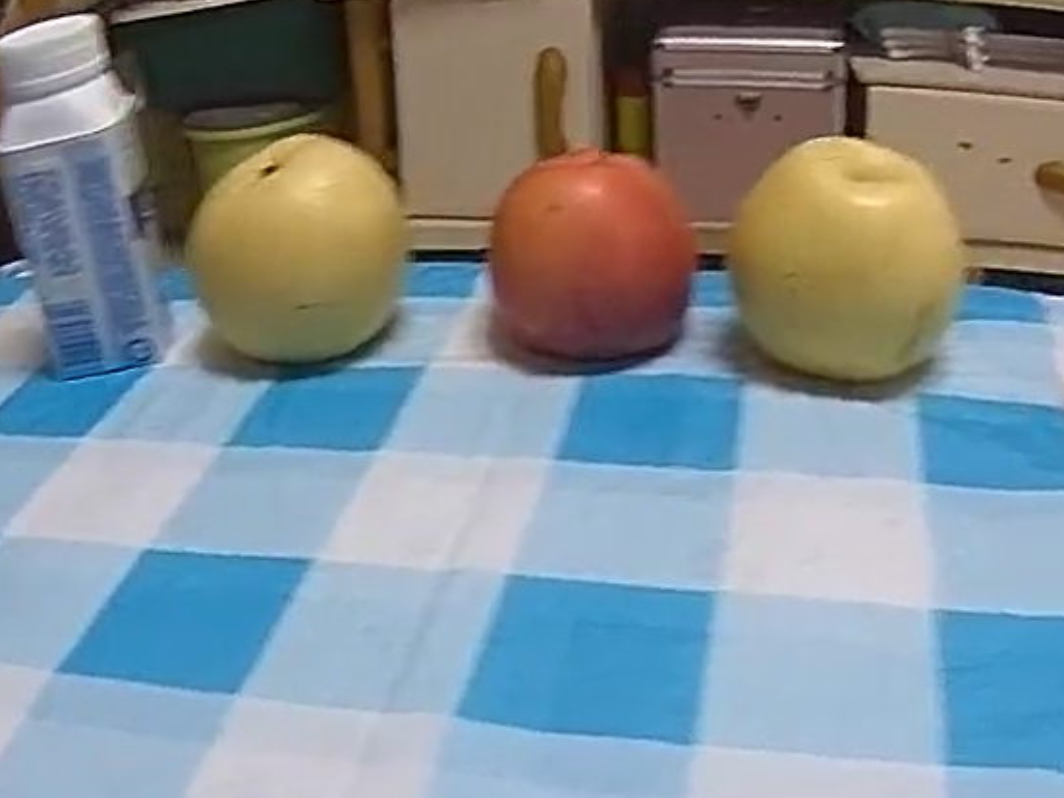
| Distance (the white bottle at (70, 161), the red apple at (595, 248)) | 192 mm. |
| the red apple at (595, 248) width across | 70 mm. |
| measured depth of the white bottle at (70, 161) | 386 mm. |
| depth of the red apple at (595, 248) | 380 mm. |
